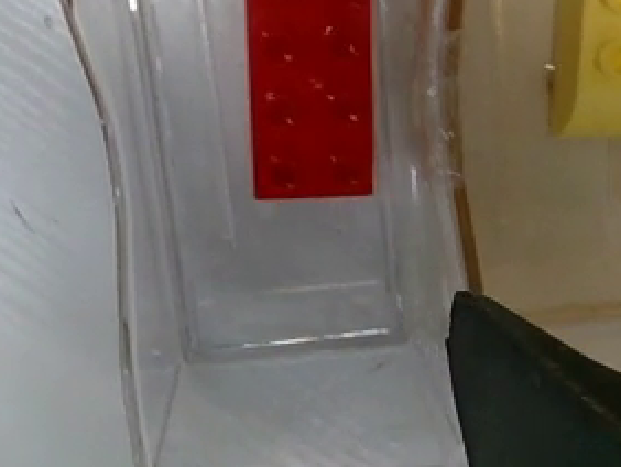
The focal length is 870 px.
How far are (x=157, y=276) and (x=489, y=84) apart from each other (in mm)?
110

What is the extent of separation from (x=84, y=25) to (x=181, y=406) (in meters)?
0.119

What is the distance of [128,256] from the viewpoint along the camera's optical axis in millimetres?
250

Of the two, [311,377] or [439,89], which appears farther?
[311,377]

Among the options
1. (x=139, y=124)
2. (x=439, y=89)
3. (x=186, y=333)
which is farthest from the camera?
(x=186, y=333)

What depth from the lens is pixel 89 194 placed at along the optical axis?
0.247m

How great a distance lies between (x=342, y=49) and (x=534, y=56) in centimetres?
6.0

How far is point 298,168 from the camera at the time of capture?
0.733 ft

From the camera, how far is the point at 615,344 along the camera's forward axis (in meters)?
0.269

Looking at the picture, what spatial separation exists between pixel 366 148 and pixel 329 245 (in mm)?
43

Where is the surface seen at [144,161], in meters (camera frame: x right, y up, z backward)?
(-0.048, 0.020, -0.244)

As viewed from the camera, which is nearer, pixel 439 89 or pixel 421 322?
pixel 439 89

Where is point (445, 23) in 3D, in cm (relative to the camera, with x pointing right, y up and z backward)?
(2.9, 4.5, -18.6)

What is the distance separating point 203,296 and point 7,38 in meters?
0.093

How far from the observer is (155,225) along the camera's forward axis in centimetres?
25.0

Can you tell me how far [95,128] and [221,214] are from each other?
0.142 feet

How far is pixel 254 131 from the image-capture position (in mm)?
220

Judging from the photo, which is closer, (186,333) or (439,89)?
(439,89)

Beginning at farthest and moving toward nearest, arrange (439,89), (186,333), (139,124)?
(186,333)
(139,124)
(439,89)

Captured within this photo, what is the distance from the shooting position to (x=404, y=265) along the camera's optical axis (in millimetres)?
256

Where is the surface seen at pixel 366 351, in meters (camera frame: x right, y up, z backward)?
(0.017, -0.036, -0.266)

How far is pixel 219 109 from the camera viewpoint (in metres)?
0.241

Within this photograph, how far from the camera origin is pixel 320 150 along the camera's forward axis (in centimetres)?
22.1
